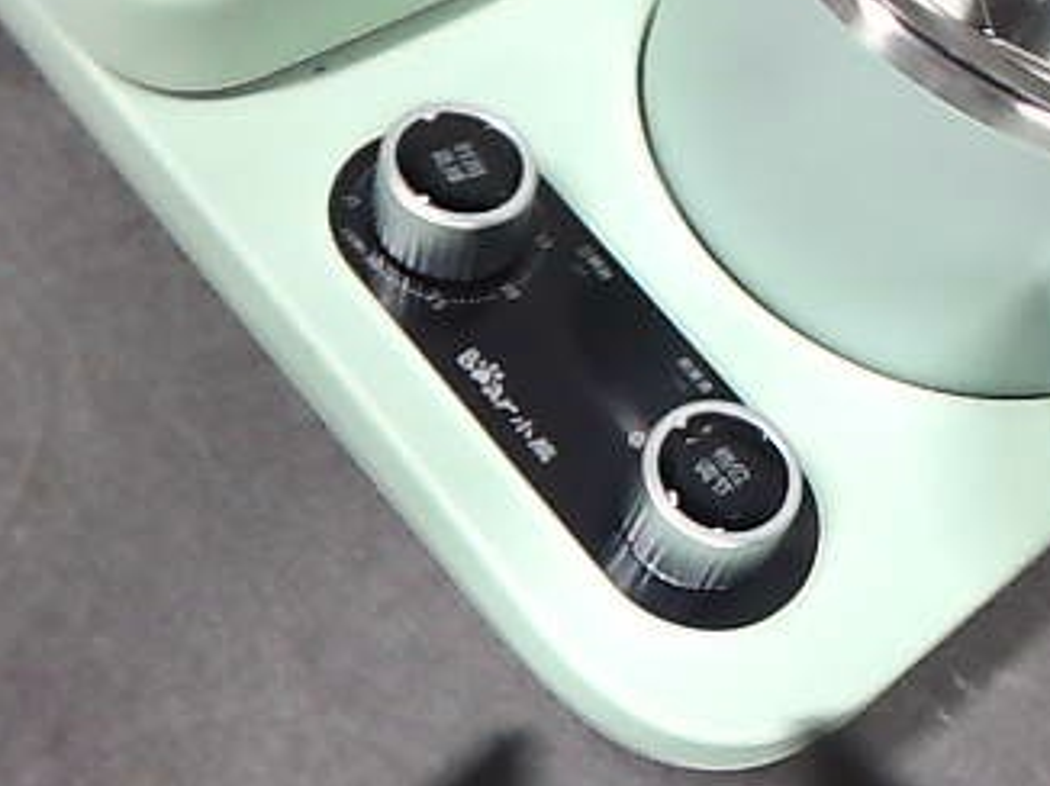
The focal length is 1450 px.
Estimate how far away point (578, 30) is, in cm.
35.7
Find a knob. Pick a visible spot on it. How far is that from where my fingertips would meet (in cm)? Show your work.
Where the fingertips would meet: pixel (671, 775), depth ≈ 12.3 cm
Knob: pixel (458, 182), depth ≈ 30.1 cm
Forward = object depth − fingertip depth = 30.1 − 12.3 = 17.8 cm
Right of the fingertips ≈ -4.3 cm
Down from the fingertips ≈ -8.0 cm
Straight-line distance = √(forward² + right² + down²) = √(17.8² + (-4.3)² + (-8.0)²) = 20.0 cm
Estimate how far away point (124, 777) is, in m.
0.302
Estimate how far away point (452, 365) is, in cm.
30.2
